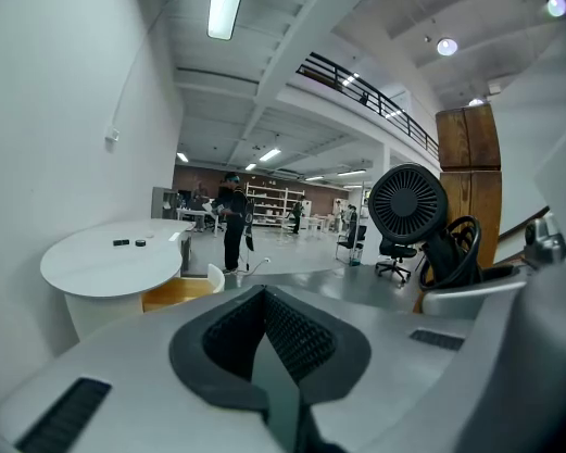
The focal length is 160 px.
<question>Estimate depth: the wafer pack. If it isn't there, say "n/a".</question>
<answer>n/a</answer>
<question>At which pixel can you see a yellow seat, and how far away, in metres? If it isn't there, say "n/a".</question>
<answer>(x=178, y=292), 0.65 metres</answer>
